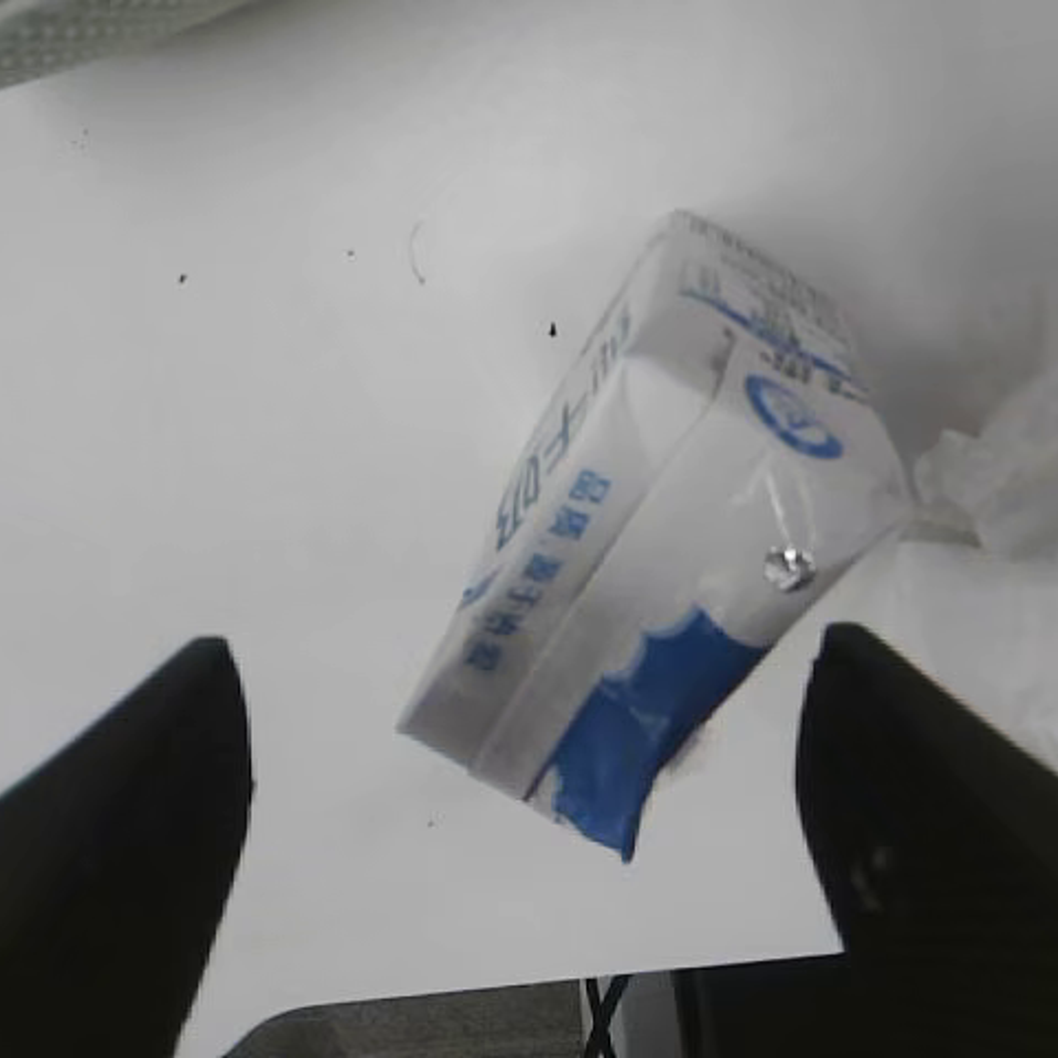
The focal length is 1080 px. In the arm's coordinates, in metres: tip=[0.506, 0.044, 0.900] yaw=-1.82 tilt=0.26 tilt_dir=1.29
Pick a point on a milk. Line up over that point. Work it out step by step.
Milk: pixel (668, 530)
Going straight down, the gripper lands at: (559, 637)
Offset right in the picture ≈ 0.013 m
Offset up in the picture ≈ 0.017 m
Picture right, in the arm's axes = (cos(yaw), sin(yaw)) = (cos(-1.82), sin(-1.82)) = (-0.247, -0.969)
Picture up, in the arm's axes = (-sin(yaw), cos(yaw)) = (0.969, -0.247)
Move = offset right × picture right + offset up × picture up = 0.013 × (-0.247, -0.969) + 0.017 × (0.969, -0.247) = (0.013, -0.017) m
Goal = tip + move = (0.506, 0.044) + (0.013, -0.017) = (0.519, 0.027) m
Distance to move = √(0.013² + (-0.017)²) = 0.021 m
Lined up before moving (within 0.02 m)? 0.021 ≥ 0.02, so no
